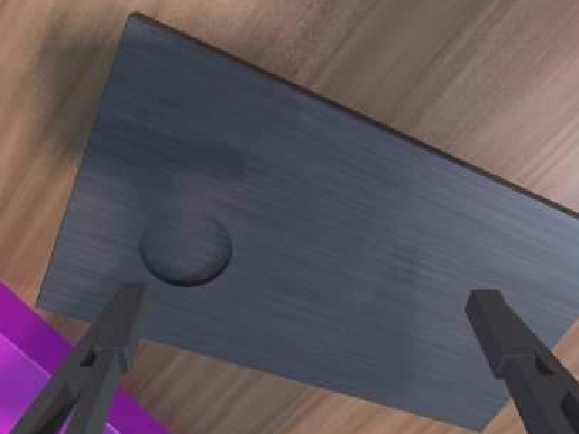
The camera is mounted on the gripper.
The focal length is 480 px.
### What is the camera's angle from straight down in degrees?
28

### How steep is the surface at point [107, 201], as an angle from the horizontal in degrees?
0

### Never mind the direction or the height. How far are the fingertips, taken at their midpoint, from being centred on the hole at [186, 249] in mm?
34

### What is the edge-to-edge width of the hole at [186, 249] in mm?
29

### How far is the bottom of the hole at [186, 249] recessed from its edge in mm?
3

